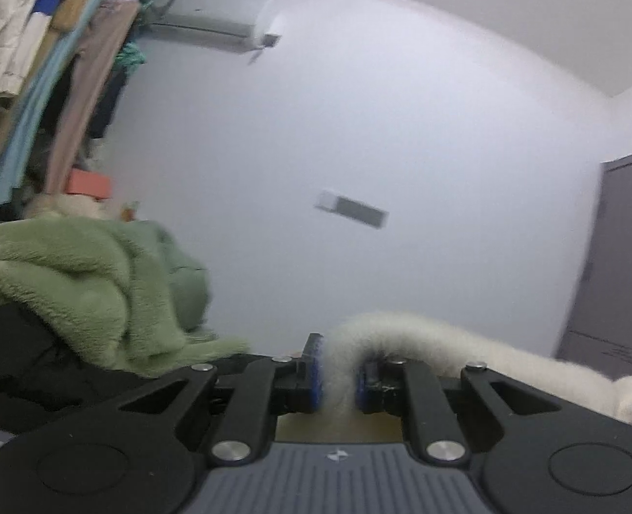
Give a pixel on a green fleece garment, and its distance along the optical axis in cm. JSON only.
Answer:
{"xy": [82, 288], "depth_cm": 46.4}

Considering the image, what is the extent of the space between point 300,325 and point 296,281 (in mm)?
221

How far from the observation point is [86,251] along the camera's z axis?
0.50 meters

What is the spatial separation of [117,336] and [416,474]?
523 millimetres

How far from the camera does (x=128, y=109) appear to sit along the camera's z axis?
1.86 metres

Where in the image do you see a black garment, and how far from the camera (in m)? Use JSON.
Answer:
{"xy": [33, 366], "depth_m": 0.329}

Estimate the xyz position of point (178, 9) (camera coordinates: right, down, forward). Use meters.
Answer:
(-0.820, -1.428, 1.645)

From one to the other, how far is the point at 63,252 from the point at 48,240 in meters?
0.03

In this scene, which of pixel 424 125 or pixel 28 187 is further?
pixel 424 125

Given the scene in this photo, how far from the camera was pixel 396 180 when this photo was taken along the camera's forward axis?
1.78 meters

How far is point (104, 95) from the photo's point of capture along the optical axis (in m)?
1.36

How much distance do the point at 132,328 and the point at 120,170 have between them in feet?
5.65

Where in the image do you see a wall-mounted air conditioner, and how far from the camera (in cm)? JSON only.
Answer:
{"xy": [214, 20], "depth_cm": 165.0}

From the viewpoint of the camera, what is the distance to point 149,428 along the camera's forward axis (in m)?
0.06

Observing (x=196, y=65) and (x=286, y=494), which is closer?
(x=286, y=494)

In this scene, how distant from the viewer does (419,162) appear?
1770 mm

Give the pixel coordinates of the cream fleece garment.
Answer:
(511, 366)

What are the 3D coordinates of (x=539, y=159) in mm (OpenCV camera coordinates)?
(1239, -550, 1718)

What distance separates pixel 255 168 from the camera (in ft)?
5.98

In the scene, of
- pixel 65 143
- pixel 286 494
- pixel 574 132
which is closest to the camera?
pixel 286 494

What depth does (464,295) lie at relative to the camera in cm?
175.4
